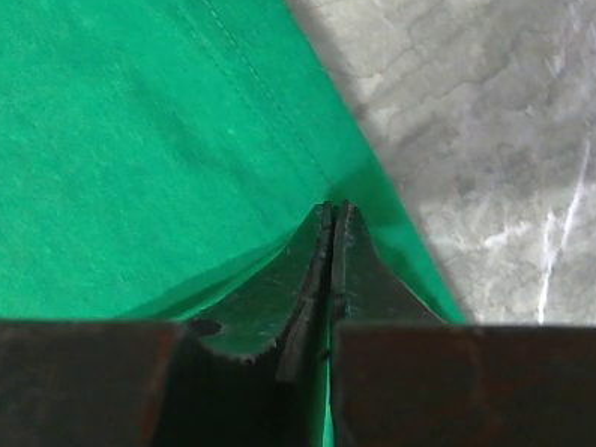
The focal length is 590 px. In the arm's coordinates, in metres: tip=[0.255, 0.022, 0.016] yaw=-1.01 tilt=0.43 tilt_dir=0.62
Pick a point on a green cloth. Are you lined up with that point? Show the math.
Green cloth: pixel (107, 119)
Going straight down, the gripper lands at: (338, 202)
Gap right in the image ≈ -0.057 m
Gap up in the image ≈ 0.024 m
Image right, in the arm's axes = (cos(yaw), sin(yaw)) = (cos(-1.01), sin(-1.01)) = (0.532, -0.847)
Image up, in the arm's axes = (-sin(yaw), cos(yaw)) = (0.847, 0.532)
Move = gap right · image right + gap up · image up = -0.057 · (0.532, -0.847) + 0.024 · (0.847, 0.532) = (-0.010, 0.061) m
Goal = tip + move = (0.255, 0.022) + (-0.010, 0.061) = (0.245, 0.083) m
Distance to move = √((-0.010)² + 0.061²) = 0.062 m
Lined up (within 0.02 m)? 0.062 ≥ 0.02, so no
